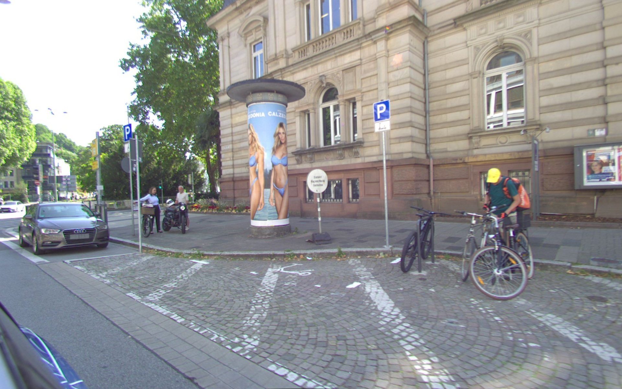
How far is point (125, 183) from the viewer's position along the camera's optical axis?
4448cm

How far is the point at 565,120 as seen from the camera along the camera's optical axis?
367 inches

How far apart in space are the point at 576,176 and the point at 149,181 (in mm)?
50590

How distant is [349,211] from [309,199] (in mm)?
2303

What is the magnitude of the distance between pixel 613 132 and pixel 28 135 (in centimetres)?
10386

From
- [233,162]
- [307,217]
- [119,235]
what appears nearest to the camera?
[119,235]

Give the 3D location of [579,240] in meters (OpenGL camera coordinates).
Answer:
(5.51, -0.91, -6.52)

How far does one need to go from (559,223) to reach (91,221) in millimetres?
12806

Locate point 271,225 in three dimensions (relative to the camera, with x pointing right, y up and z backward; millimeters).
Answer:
(-1007, -912, -9392)

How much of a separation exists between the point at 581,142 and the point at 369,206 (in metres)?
6.35

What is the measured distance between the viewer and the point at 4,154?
67.6 metres

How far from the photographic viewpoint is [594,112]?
8893 millimetres

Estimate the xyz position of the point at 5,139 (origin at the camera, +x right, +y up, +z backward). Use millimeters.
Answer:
(-62906, 10885, -67674)

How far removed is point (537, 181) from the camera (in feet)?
32.1

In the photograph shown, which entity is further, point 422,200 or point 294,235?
point 422,200

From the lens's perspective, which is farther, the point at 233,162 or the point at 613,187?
the point at 233,162

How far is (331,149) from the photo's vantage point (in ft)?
42.6

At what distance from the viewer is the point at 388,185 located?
11489mm

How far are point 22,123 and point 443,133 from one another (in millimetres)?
94046

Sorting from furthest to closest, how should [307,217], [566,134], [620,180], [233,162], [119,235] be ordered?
1. [233,162]
2. [307,217]
3. [119,235]
4. [566,134]
5. [620,180]

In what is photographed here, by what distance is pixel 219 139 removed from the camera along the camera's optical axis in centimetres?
2258

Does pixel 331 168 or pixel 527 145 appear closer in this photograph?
pixel 527 145

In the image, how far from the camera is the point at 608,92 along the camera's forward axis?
8.68 m
